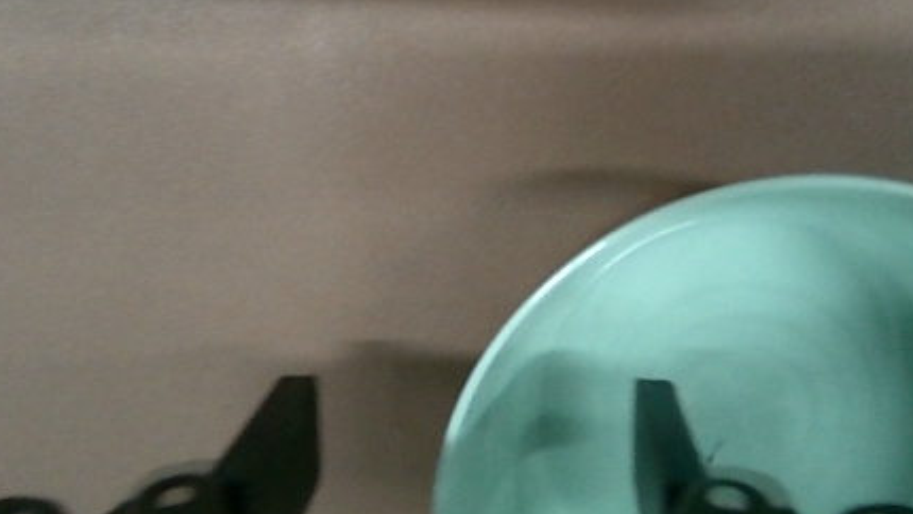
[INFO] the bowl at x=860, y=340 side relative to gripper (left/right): right
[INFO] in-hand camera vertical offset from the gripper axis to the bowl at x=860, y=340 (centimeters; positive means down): -1.9
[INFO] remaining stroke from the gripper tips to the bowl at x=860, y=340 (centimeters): 0.8
